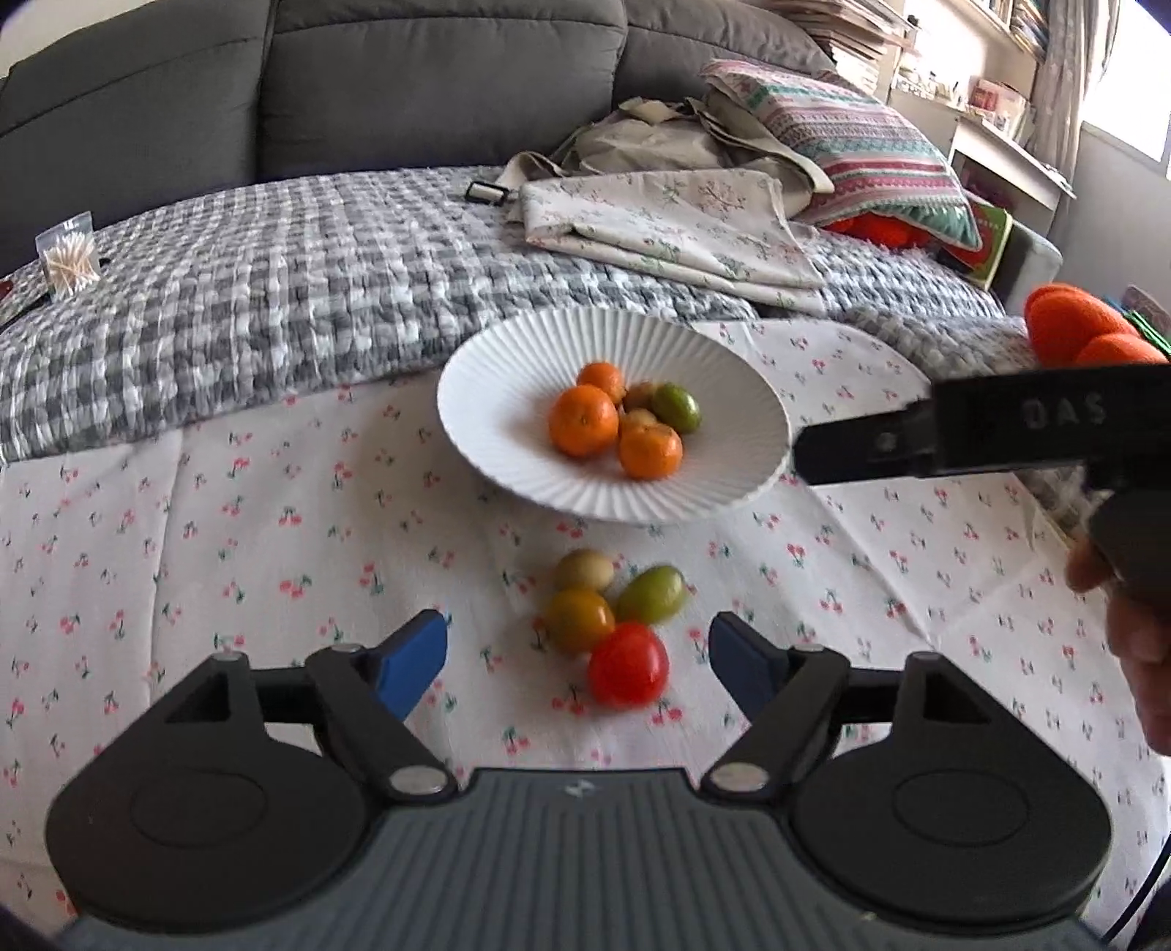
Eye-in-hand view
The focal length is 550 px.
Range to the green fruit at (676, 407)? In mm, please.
Roughly 331 mm.
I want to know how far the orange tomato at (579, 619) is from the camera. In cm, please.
Roughly 23.8 cm.
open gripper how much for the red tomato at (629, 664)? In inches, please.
Roughly 1.4 in.
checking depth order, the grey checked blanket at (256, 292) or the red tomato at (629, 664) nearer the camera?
The red tomato.
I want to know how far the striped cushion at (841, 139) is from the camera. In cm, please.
Roughly 55.9 cm.
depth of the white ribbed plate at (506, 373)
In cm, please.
Roughly 35.5 cm.
